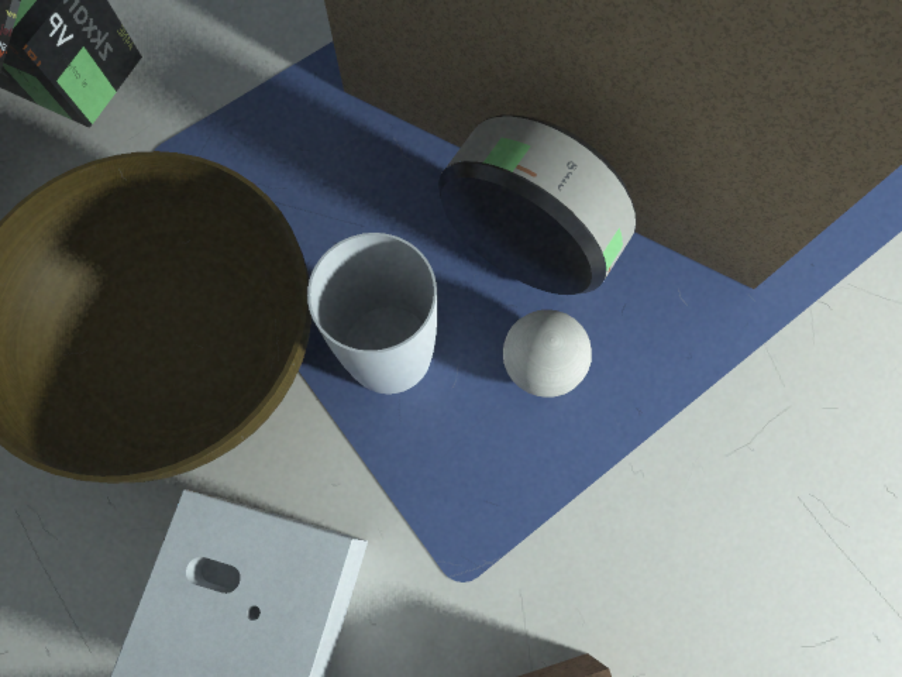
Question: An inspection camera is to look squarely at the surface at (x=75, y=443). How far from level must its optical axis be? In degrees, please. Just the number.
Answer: 34

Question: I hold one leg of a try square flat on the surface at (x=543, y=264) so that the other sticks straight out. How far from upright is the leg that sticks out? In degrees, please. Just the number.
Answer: 90

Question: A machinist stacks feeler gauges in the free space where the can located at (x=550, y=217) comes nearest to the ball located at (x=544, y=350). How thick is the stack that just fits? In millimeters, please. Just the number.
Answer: 10

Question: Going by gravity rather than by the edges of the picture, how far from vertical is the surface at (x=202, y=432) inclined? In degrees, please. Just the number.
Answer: 51

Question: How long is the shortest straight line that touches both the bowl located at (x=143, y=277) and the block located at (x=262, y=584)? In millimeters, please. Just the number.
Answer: 7

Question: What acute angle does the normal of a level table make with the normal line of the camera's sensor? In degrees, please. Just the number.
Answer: 17

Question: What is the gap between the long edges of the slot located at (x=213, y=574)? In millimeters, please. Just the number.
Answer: 10

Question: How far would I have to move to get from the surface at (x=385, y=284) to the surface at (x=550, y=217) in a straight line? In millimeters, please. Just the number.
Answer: 80

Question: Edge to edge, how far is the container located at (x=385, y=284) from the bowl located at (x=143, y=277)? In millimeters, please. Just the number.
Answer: 6

